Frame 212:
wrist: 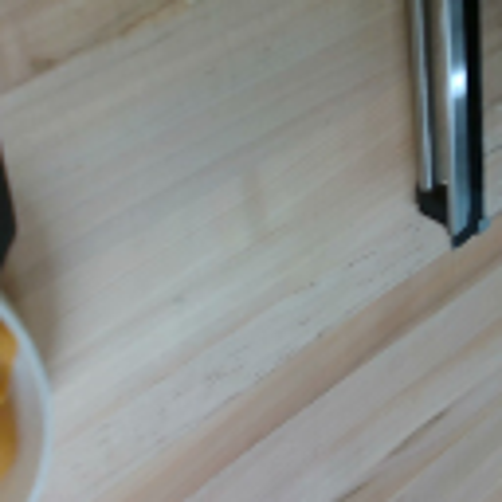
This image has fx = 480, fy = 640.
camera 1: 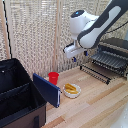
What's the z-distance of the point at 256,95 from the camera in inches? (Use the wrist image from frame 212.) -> About 11.3 inches
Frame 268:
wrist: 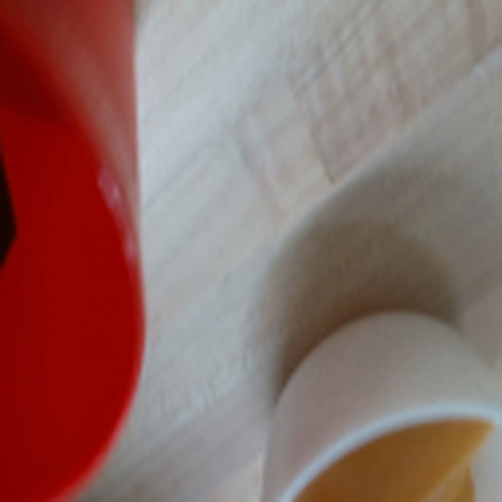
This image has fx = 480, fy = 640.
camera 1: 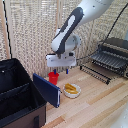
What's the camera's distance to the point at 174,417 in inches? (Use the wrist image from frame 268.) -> About 8.2 inches
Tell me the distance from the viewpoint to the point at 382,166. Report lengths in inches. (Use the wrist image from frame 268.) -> About 6.4 inches
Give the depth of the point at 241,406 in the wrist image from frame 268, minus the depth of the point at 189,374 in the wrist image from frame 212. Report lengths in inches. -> -4.0 inches
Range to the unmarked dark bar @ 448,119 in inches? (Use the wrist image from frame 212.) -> About 11.6 inches
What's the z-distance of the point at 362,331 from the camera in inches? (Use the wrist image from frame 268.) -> About 6.7 inches
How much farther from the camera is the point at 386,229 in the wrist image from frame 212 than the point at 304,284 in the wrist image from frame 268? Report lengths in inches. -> 6.4 inches
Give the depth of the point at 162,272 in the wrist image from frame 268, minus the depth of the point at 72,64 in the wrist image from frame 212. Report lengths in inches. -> -2.8 inches
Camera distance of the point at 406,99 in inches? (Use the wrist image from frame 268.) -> About 6.0 inches
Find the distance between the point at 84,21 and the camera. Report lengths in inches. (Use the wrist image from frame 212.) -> About 9.5 inches
